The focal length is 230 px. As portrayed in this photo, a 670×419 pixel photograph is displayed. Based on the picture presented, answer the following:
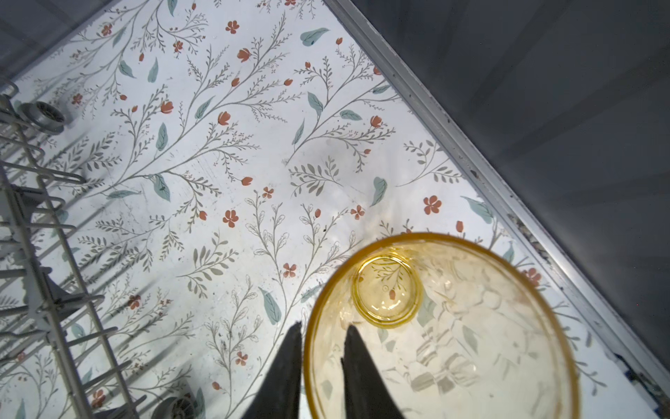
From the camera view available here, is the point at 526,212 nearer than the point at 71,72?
Yes

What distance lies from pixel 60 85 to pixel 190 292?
30.7cm

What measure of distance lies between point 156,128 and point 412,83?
0.29 meters

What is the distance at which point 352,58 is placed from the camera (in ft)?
0.82

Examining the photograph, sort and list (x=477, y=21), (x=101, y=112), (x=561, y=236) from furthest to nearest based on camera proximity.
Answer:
(x=101, y=112), (x=561, y=236), (x=477, y=21)

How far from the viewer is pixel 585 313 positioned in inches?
7.68

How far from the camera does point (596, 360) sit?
0.601 feet

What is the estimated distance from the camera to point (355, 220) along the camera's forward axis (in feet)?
0.73

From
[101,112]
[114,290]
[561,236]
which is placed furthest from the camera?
[101,112]

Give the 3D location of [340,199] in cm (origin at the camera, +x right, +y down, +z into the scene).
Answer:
(1.6, -0.6, 22.9)

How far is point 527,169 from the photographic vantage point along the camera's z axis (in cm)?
21.5

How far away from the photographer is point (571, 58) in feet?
0.46

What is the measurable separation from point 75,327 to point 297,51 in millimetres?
358

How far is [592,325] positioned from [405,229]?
162 millimetres

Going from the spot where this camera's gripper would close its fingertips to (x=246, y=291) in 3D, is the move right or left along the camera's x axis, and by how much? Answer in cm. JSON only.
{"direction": "left", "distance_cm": 7.6}

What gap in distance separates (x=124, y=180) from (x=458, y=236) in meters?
0.35

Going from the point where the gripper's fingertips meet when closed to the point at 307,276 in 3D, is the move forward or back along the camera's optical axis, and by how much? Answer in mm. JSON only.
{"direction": "forward", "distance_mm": 126}

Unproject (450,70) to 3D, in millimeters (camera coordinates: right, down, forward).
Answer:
(123, -123, 229)

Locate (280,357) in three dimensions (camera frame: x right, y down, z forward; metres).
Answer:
(-0.014, 0.046, 0.076)

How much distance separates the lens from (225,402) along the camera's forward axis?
0.21 meters

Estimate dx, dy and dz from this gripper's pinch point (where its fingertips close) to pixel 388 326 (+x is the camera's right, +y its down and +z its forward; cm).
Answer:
(5.5, 4.7, 10.9)

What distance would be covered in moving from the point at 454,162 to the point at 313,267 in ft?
0.53

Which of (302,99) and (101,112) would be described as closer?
(302,99)

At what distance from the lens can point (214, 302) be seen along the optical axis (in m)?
0.23

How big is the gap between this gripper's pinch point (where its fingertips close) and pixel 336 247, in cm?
12.8

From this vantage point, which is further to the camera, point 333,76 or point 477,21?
point 333,76

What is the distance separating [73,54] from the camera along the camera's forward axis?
0.30 m
